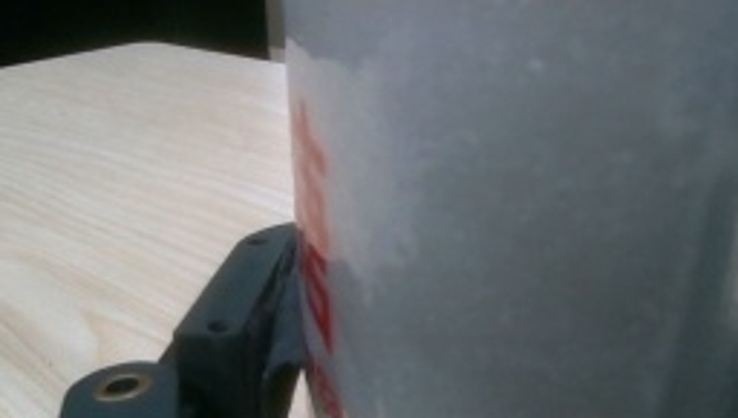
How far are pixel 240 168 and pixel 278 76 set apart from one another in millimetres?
199

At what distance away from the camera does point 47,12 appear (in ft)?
3.39

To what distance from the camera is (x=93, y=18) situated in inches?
43.11

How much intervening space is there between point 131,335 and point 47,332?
31mm

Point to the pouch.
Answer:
(543, 240)

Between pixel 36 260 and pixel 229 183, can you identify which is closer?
pixel 36 260

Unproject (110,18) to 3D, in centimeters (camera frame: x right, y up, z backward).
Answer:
(-44.6, 33.0, -112.0)

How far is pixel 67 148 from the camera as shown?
40.2cm

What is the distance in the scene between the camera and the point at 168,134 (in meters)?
0.42

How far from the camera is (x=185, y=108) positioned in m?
0.47

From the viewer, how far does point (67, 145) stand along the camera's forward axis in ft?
1.33

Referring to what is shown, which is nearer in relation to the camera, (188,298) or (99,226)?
(188,298)

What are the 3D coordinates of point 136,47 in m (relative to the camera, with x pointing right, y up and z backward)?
(-0.238, 0.166, -0.663)

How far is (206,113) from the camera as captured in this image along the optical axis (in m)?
0.45

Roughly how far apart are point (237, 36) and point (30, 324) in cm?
120.3

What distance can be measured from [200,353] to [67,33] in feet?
3.74

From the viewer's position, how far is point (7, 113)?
18.62 inches

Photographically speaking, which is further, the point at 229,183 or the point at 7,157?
the point at 7,157
